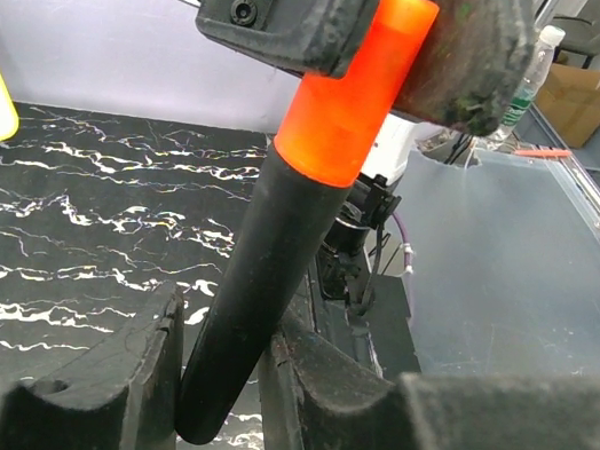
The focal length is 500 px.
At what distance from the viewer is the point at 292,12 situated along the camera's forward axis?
0.257 ft

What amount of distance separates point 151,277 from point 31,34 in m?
0.44

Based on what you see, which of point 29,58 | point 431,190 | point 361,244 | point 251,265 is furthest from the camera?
point 431,190

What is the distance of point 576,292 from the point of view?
0.78 meters

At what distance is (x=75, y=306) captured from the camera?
52.1 cm

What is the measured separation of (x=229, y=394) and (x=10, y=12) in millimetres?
780

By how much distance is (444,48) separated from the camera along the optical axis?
0.08m

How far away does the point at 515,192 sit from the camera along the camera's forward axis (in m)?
0.92

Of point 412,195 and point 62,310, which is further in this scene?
point 412,195

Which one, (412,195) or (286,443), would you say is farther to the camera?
(412,195)

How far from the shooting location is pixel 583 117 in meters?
2.72

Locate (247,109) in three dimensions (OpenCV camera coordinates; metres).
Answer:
(-0.091, -0.199, 0.851)

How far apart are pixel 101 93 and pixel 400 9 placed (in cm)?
81.3

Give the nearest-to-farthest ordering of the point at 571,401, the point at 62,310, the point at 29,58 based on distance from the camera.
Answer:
1. the point at 571,401
2. the point at 62,310
3. the point at 29,58

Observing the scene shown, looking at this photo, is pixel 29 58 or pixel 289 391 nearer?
pixel 289 391

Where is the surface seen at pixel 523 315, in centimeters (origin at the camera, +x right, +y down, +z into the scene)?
(29.6, 12.2, 71.0)

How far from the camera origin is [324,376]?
3.10 inches

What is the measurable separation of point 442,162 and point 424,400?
93.5 centimetres

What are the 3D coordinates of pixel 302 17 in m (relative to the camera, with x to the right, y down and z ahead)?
(0.000, -0.030, 0.073)

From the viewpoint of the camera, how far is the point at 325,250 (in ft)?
2.21

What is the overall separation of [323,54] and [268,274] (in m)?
0.04

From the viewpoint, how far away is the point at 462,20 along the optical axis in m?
0.08

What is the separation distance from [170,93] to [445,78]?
0.79 meters
